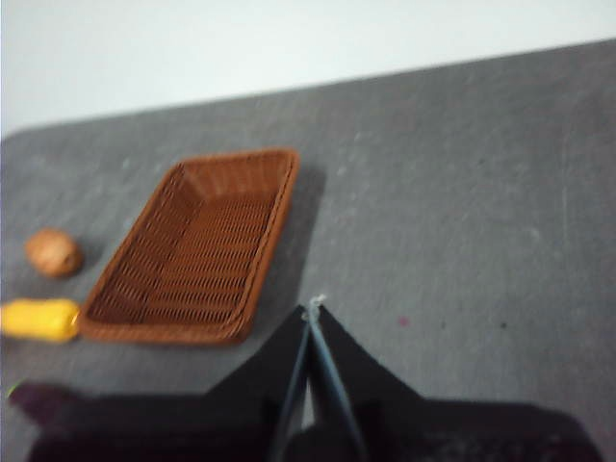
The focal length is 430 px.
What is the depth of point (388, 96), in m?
0.711
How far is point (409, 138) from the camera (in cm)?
61.9
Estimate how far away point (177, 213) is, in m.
0.579
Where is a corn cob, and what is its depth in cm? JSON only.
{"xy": [38, 320], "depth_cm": 49.1}
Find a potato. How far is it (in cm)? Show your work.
Location: (53, 252)
Edge pixels: (36, 233), (73, 274)
Apparent size = sqrt((73 - 36)^2 + (274 - 233)^2) = 55 px
Physical size: about 7.2 cm
Distance = focal length * physical size / apparent size = 430 * 7.2 / 55 = 56.3 cm
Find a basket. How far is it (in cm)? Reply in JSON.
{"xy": [197, 250], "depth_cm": 55.4}
